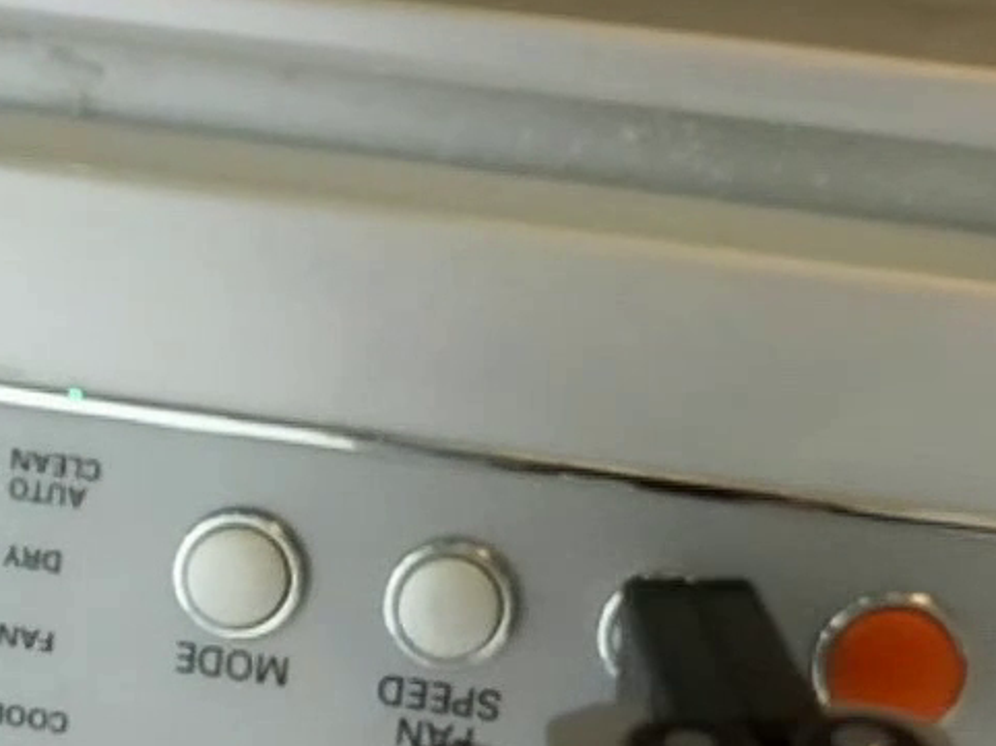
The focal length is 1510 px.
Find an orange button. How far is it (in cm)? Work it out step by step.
Position in the image: (889, 664)
Edges: (818, 645), (965, 671)
Span in pixels = sqrt((965 - 818)^2 + (671 - 645)^2) = 149 px
Physical span ≈ 1.7 cm
Distance = focal length * physical span / span in pixels = 1510 * 1.7 / 149 = 17.2 cm
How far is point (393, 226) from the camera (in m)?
0.176
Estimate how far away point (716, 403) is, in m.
0.177
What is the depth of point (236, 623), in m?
0.183
